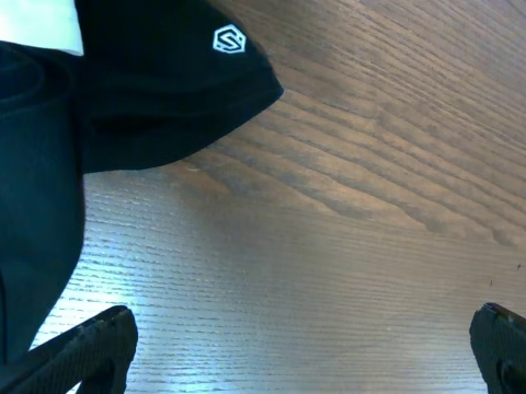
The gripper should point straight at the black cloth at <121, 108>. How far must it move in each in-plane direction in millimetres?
left 87 mm, up 36 mm
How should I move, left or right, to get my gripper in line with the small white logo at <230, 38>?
left
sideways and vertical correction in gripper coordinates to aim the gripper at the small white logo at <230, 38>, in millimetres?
left 40 mm, up 65 mm
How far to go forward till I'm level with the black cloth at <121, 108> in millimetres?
99 mm
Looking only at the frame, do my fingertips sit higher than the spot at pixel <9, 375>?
yes
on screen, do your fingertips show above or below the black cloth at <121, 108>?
below
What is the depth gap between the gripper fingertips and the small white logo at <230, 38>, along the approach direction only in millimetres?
140 mm
